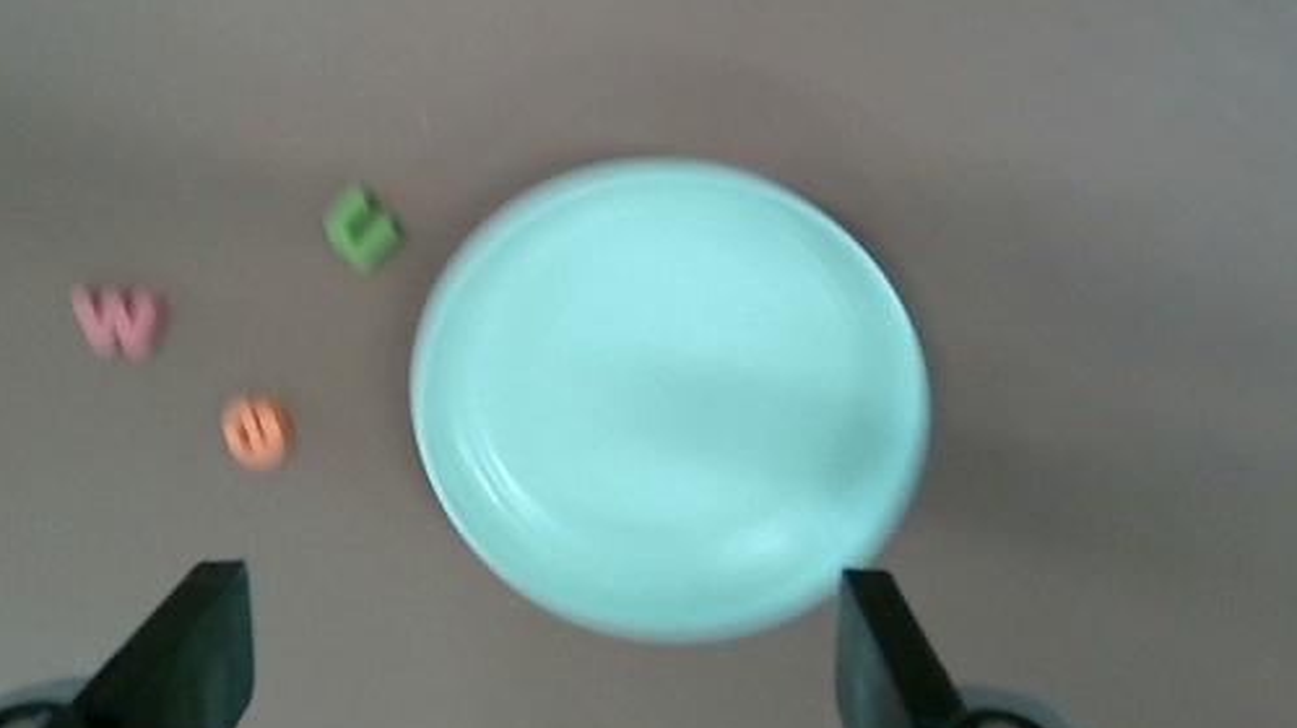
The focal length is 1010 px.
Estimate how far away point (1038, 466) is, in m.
0.41
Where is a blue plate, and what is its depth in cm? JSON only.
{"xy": [669, 370], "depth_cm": 40.8}
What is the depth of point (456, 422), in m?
0.41
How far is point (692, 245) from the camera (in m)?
0.39
